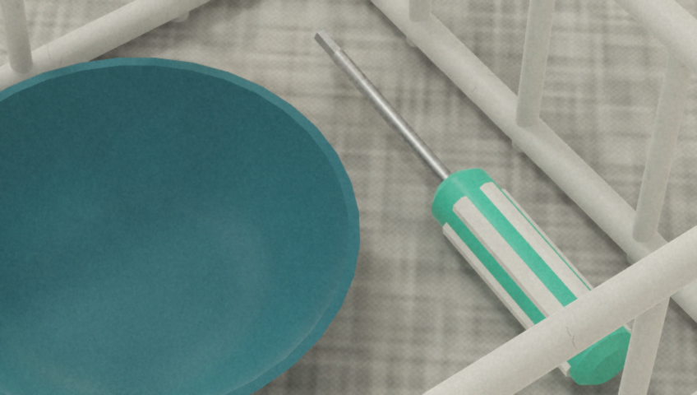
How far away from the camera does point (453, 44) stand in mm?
611

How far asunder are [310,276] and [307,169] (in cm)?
3.2

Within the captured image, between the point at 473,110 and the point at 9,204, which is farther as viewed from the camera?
the point at 473,110

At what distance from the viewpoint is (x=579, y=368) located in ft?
1.76

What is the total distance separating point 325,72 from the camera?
2.030 ft

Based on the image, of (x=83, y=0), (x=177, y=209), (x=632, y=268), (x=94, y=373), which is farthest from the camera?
(x=83, y=0)

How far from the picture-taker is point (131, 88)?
58.2 cm

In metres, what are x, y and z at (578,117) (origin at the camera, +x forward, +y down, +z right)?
(0.610, -0.024, 0.068)

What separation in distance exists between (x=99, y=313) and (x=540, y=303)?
0.389ft

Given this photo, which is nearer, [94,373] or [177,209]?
[94,373]

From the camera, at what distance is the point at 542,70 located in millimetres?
574

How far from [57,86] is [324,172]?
0.08 m

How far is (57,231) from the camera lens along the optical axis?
0.57 meters

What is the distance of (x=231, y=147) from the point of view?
58.0 cm

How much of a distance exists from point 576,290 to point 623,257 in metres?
0.04

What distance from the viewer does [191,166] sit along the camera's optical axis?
584 millimetres

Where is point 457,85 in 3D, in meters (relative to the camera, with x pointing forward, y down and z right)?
(0.609, -0.033, 0.032)

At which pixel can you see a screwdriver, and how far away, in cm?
(498, 239), 55.6 cm
